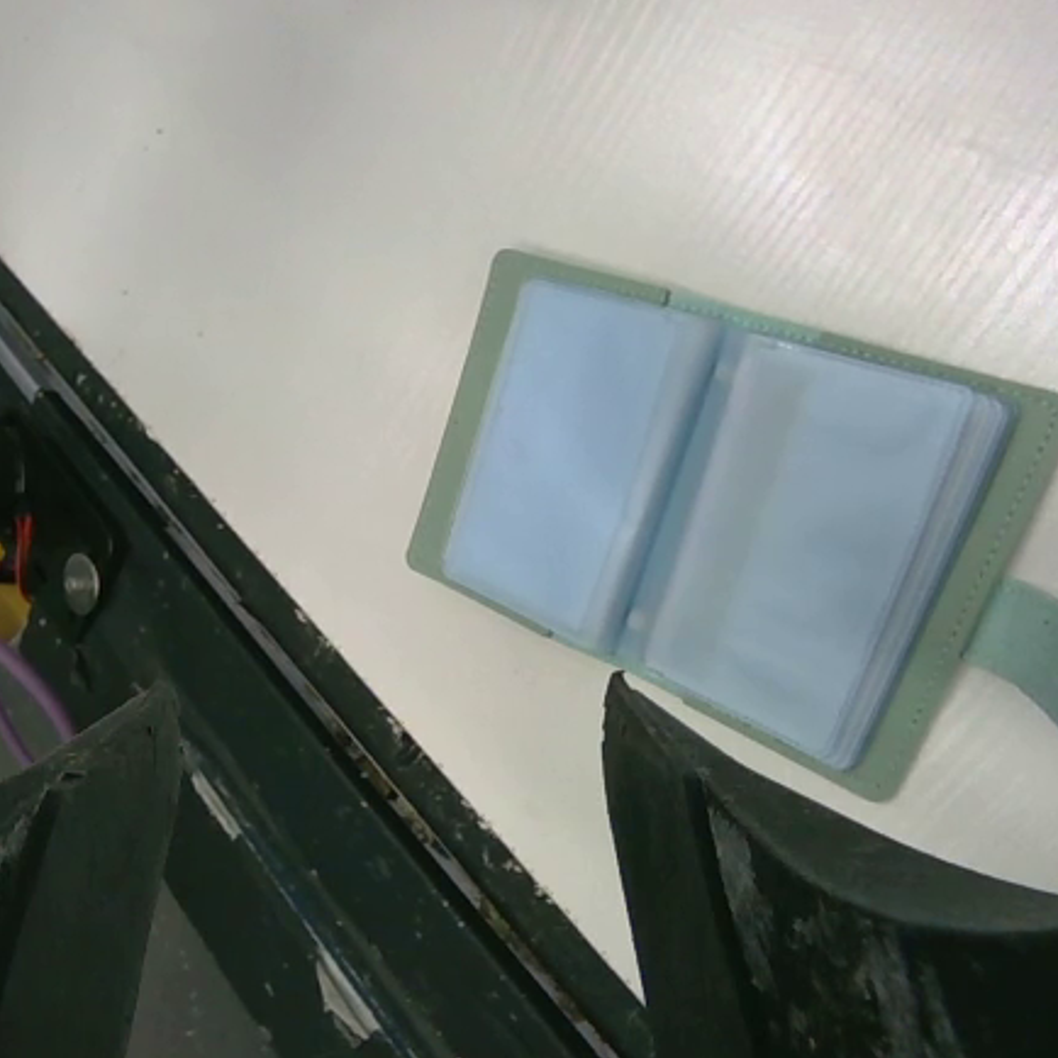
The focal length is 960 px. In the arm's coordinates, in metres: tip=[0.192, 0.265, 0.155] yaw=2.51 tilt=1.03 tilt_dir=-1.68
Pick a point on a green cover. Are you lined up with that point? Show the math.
Green cover: at (1047, 420)
Spot straight below the gripper: (729, 645)
Offset right in the image ≈ 0.070 m
Offset up in the image ≈ 0.053 m
Image right, in the arm's axes = (cos(yaw), sin(yaw)) = (cos(2.51), sin(2.51)) = (-0.807, 0.590)
Image up, in the arm's axes = (-sin(yaw), cos(yaw)) = (-0.590, -0.807)
Move = offset right × image right + offset up × image up = 0.070 × (-0.807, 0.590) + 0.053 × (-0.590, -0.807) = (-0.088, -0.001) m
Target = tip + move = (0.192, 0.265) + (-0.088, -0.001) = (0.104, 0.264) m
Distance to move = √((-0.088)² + (-0.001)²) = 0.088 m
Lined up (within 0.02 m)? 0.088 ≥ 0.02, so no
